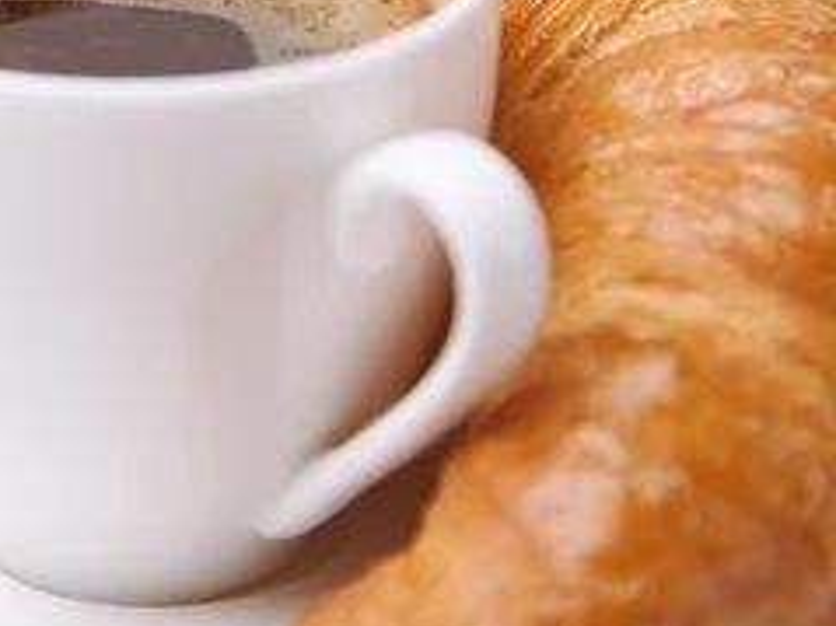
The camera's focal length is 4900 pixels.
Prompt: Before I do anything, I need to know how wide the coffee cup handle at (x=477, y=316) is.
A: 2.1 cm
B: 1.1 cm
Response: A

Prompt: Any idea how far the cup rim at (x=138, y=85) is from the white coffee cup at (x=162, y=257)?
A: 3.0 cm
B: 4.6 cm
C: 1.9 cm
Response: C

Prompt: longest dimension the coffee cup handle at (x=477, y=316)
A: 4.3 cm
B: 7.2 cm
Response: A

